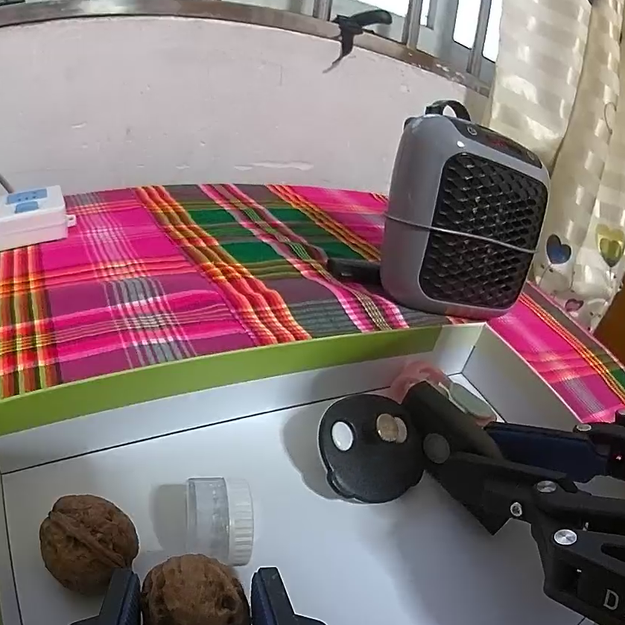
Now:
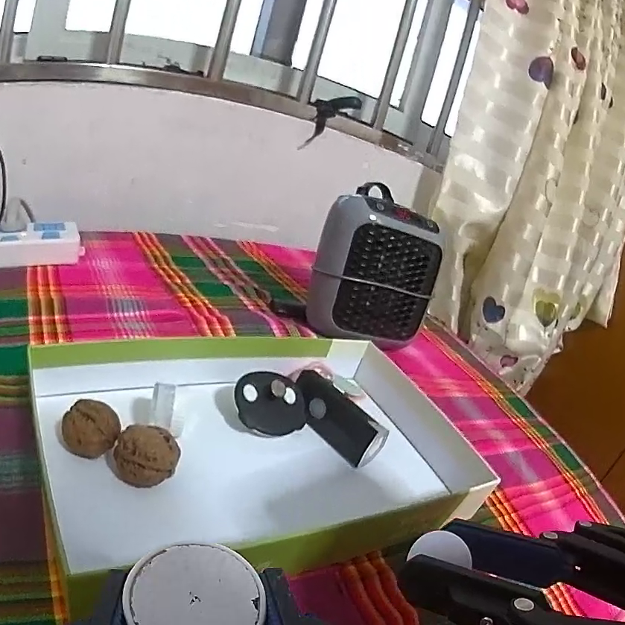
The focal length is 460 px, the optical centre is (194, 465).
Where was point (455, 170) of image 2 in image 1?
[503, 93]
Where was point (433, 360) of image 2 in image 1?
[535, 331]
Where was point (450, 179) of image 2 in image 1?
[499, 103]
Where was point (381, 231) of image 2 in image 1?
[476, 163]
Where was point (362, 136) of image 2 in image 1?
[395, 55]
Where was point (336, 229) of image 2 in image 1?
[414, 162]
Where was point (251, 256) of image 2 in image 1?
[288, 202]
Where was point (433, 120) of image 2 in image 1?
[469, 38]
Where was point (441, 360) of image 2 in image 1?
[542, 329]
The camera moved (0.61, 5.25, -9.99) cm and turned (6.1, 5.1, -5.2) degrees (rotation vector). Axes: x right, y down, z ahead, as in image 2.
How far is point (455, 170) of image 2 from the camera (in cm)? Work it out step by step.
Same point in image 1: (503, 93)
Lens distortion: too large to triangulate
Depth ≈ 54.8 cm
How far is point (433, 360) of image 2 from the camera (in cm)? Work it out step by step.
Same point in image 1: (535, 331)
Lens distortion: too large to triangulate
Depth ≈ 41.4 cm
